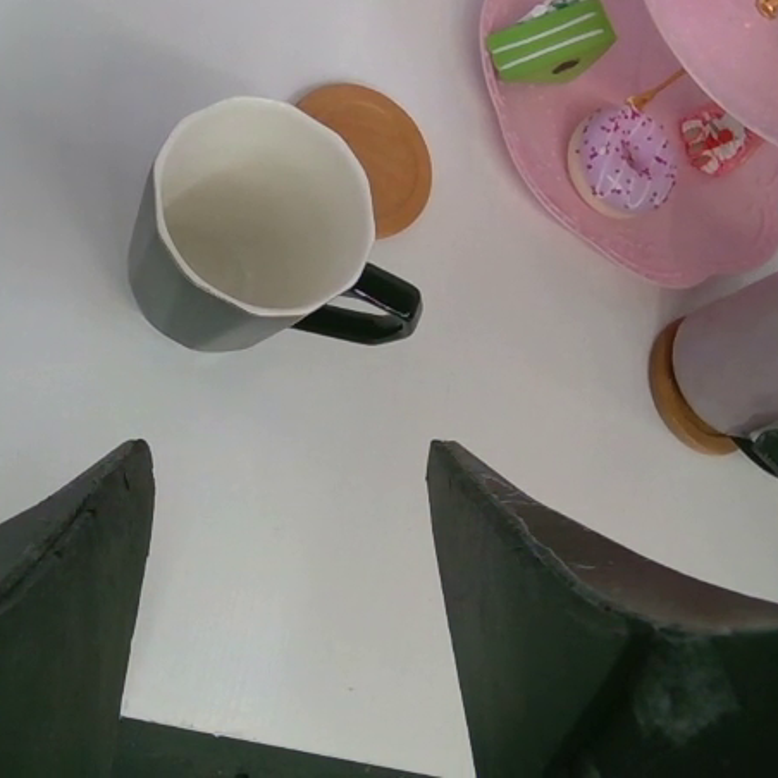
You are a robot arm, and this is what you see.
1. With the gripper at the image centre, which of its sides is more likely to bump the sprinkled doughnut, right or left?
Right.
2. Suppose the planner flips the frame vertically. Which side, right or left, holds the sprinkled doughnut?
Right.
